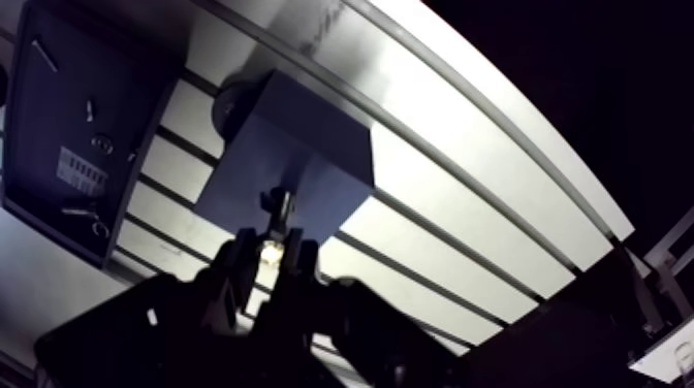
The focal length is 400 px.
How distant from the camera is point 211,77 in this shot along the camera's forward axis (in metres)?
0.237

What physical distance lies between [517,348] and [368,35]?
241.9cm

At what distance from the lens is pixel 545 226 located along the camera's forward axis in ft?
1.002

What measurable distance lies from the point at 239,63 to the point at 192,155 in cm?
8.2

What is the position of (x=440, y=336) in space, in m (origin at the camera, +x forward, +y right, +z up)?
(0.408, 0.107, -0.145)

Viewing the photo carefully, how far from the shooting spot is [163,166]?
0.280m

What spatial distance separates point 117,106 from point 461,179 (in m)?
0.258

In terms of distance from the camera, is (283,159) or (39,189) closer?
(283,159)

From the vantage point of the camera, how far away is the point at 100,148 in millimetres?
260

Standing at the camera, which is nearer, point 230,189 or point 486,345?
point 230,189

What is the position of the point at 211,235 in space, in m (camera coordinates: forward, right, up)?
(0.323, -0.112, -0.026)

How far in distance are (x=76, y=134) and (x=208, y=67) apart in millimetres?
128

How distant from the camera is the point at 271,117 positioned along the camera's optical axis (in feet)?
0.618

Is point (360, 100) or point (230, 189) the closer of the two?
point (230, 189)

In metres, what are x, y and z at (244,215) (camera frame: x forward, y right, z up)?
(0.216, -0.055, -0.006)

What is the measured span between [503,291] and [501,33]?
244 mm

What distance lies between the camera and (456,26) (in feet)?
0.701

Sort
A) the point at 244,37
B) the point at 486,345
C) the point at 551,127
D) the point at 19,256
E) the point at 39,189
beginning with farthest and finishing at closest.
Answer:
the point at 486,345 > the point at 19,256 > the point at 39,189 > the point at 551,127 > the point at 244,37

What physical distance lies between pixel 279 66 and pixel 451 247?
0.200 metres

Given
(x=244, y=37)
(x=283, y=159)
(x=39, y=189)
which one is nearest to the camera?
(x=283, y=159)

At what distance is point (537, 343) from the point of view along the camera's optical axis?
2131mm

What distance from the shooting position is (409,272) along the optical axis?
1.144ft

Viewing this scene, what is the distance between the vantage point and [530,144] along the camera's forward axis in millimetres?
268
